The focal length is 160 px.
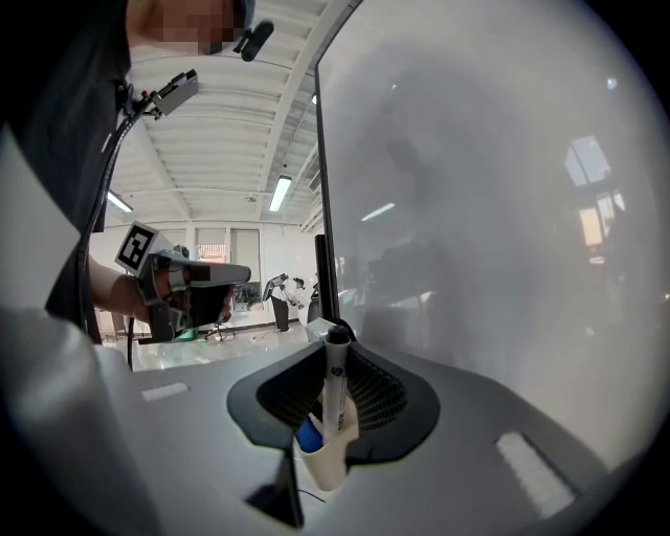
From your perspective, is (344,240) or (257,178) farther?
(257,178)

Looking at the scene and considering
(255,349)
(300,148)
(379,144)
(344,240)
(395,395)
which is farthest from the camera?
(255,349)

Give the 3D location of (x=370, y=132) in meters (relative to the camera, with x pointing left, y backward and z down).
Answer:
(-0.038, -0.154, -0.156)

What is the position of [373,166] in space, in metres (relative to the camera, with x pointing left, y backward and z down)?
(-0.039, -0.156, -0.107)

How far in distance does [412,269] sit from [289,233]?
4.353m

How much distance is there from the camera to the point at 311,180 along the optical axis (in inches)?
100.89

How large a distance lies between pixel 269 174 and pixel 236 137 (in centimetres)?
83.9

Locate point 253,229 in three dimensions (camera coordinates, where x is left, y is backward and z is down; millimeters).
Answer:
(2198, -3801, -894)

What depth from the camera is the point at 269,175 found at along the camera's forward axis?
227.6 cm

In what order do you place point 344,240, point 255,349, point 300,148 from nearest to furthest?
point 344,240 < point 300,148 < point 255,349

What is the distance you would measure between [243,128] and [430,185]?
2281 millimetres

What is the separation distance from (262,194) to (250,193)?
0.210 metres

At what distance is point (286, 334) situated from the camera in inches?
115.06

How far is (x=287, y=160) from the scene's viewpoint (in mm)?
2025

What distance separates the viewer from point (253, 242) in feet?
12.503

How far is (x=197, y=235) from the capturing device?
3107mm

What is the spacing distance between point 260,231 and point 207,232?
1.348 m

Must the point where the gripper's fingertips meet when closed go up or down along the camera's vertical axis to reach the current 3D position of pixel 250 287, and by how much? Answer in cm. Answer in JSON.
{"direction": "down", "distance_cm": 55.8}

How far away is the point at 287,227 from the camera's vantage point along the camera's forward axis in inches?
163.25

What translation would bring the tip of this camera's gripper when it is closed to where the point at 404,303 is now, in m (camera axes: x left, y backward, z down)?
(-0.068, -0.029, -0.017)

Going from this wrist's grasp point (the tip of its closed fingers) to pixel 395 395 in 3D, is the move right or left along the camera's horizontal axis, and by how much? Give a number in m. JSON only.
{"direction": "right", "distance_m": 0.038}

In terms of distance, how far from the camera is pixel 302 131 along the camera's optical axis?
5.011 feet

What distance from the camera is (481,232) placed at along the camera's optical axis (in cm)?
7.9

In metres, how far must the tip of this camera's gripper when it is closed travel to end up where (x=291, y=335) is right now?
3.199

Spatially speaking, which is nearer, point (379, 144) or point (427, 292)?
point (427, 292)

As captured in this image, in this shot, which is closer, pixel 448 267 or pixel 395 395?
pixel 395 395

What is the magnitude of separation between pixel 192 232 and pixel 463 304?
4.628m
